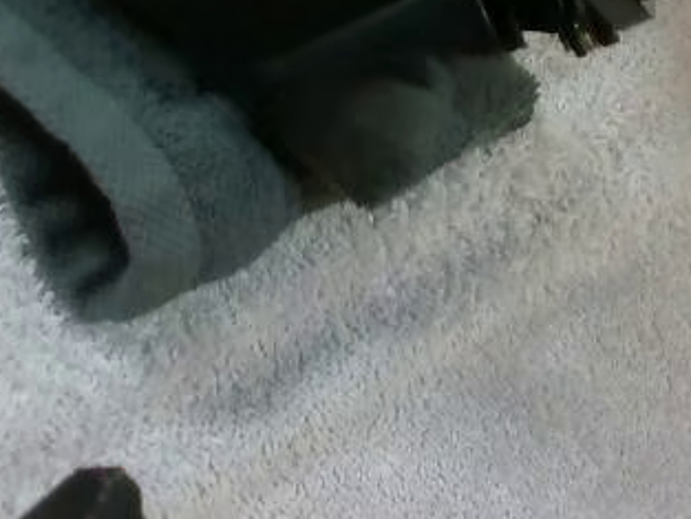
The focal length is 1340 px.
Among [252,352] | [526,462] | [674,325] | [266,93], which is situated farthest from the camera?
[674,325]

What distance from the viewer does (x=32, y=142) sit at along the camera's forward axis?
0.295m

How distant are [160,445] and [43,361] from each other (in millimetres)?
31

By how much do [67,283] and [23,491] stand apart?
0.044m

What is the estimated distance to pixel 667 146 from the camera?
0.427 metres

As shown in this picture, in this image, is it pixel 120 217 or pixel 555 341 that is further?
pixel 555 341

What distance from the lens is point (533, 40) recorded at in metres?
0.402

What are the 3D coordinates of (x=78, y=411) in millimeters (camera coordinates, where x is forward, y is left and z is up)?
(288, 55, -32)

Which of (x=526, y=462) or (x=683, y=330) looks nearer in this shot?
(x=526, y=462)

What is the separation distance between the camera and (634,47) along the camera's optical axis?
431 millimetres

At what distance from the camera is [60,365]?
289 mm

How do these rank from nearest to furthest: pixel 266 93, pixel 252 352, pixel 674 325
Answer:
pixel 266 93, pixel 252 352, pixel 674 325

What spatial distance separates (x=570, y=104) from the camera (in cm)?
40.5

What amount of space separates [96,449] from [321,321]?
0.066 metres

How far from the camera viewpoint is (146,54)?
303 mm

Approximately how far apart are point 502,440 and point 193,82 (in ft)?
0.422

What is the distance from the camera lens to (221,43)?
0.863 ft

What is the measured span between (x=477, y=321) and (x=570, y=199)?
5.7 centimetres

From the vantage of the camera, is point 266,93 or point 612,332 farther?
point 612,332

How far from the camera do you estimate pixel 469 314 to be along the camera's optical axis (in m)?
0.358

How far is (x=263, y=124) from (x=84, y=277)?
0.052 metres

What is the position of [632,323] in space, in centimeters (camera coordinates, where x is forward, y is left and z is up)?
(39.5, -8.5, -1.9)

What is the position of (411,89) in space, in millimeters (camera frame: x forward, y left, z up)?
(259, -13, 33)
